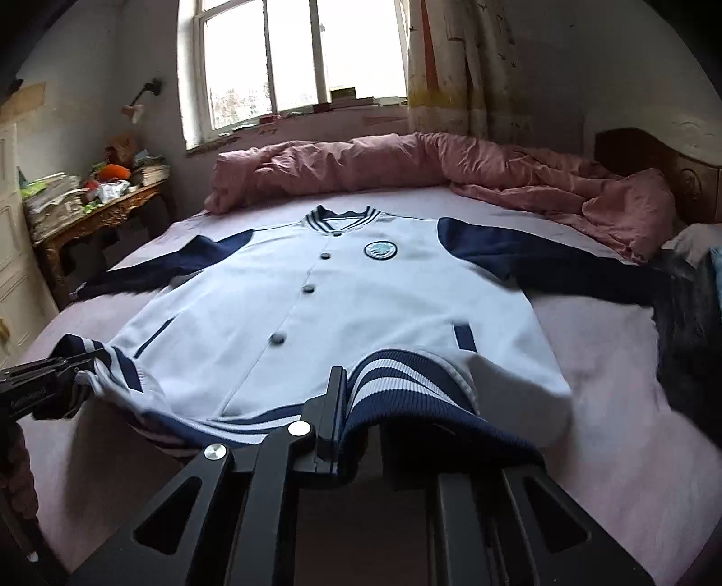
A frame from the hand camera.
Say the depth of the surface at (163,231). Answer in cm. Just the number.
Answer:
136.6
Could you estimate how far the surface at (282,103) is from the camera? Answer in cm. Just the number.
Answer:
119.8
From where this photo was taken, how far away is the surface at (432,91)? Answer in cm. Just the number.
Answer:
89.1
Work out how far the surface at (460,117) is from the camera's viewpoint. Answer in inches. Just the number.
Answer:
36.3
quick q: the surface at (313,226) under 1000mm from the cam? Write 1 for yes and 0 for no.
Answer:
1
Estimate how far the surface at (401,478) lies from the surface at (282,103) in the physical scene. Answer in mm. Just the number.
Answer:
1680
